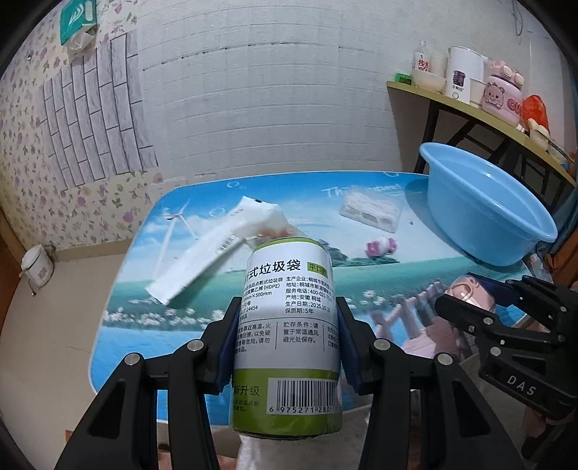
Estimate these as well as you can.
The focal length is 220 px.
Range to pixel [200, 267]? Approx. 0.202 m
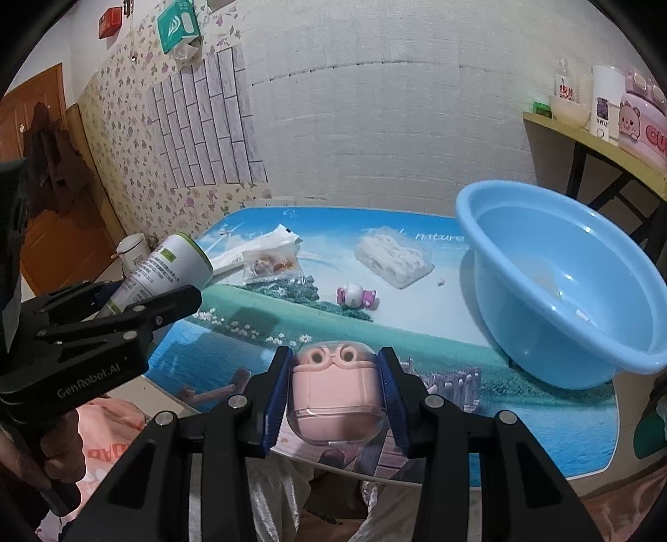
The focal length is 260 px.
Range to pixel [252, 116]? Approx. 0.745 m
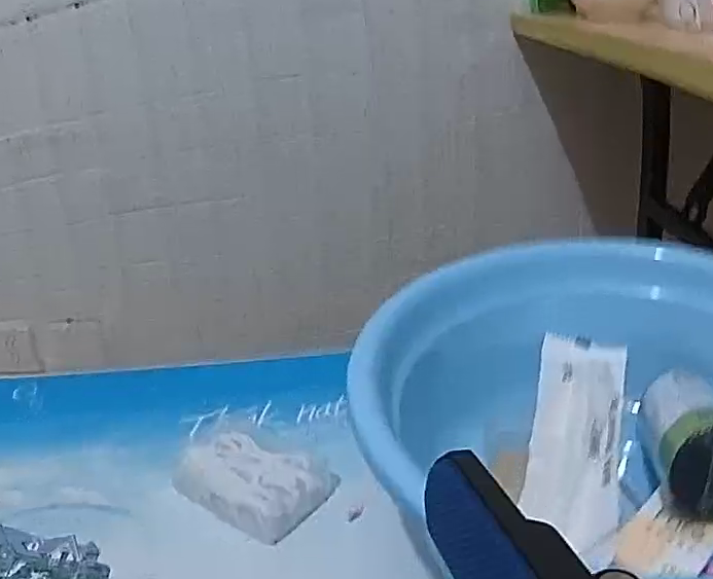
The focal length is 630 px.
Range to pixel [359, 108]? Approx. 0.823 m
